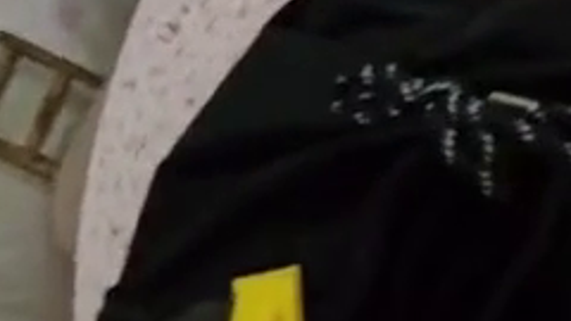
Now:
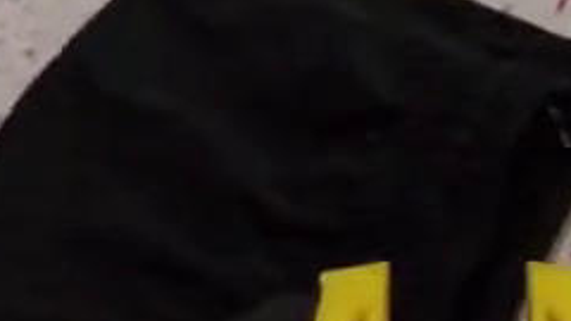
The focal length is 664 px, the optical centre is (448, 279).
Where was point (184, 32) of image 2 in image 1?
[319, 77]
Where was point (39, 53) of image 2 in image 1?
[196, 103]
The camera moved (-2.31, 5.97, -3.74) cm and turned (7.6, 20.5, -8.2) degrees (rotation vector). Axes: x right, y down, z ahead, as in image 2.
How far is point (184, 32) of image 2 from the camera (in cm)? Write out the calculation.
Match in image 1: (319, 77)
Lens distortion: too large to triangulate
Estimated depth ≈ 34.8 cm
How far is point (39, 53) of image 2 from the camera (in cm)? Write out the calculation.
Match in image 1: (196, 103)
Lens distortion: too large to triangulate
Estimated depth ≈ 44.7 cm
